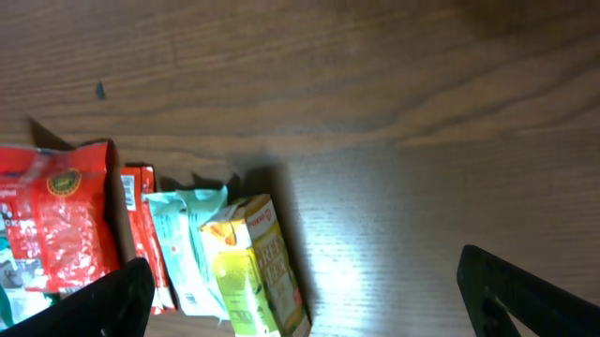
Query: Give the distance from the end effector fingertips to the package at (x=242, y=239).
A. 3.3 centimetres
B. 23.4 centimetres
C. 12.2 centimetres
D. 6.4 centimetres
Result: C.
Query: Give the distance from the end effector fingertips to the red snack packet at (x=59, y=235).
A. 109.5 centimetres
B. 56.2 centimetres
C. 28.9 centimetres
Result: C.
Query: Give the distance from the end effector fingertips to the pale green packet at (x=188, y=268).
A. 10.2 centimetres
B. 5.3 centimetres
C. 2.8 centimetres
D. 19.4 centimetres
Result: D.
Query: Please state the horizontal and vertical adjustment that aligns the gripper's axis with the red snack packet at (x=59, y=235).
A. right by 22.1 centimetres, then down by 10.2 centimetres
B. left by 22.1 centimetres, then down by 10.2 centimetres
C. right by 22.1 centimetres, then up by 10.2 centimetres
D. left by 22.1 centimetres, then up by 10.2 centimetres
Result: B.
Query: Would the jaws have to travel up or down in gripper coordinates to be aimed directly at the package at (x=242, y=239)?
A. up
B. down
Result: B.
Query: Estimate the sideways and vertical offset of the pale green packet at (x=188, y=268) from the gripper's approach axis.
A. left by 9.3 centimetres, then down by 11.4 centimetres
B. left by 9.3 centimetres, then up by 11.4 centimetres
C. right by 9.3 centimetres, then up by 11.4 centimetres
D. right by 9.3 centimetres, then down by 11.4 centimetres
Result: A.
